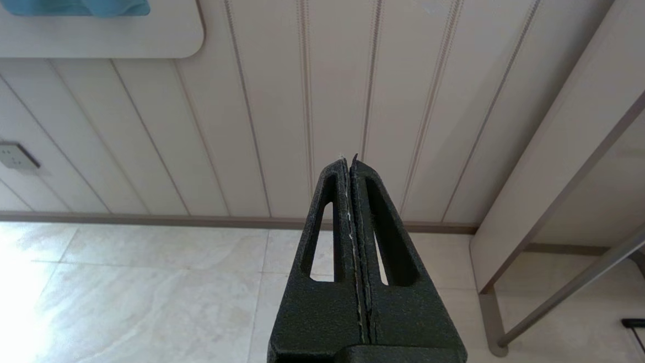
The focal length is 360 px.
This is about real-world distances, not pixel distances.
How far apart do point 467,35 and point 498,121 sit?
21.4cm

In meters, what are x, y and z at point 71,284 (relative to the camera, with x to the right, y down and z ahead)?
(-0.738, 0.303, 0.989)

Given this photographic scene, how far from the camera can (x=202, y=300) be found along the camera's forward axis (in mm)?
967

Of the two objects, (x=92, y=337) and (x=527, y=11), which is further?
(x=92, y=337)

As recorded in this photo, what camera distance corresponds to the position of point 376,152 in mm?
818

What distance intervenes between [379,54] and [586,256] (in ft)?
2.974

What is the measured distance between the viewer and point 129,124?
2.430 ft

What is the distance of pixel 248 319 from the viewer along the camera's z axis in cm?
94.2

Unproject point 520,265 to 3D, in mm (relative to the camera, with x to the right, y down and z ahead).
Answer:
(567, 244, 1018)

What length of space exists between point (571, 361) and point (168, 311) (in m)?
1.052

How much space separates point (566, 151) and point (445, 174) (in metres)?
0.293

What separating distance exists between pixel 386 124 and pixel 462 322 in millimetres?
577

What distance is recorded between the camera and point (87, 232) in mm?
1084

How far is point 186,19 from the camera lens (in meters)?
0.538

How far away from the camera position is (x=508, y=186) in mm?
823

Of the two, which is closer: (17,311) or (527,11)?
(527,11)

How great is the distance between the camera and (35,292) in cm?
97.6

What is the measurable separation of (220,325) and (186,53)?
70.0 centimetres

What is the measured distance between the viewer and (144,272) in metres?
1.011

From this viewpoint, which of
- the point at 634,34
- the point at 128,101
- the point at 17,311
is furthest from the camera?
the point at 17,311

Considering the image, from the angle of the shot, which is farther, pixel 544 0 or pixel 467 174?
pixel 467 174

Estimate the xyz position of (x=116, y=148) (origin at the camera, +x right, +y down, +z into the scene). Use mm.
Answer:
(-492, -76, 812)

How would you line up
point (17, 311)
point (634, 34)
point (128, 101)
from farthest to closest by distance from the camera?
point (17, 311) → point (128, 101) → point (634, 34)
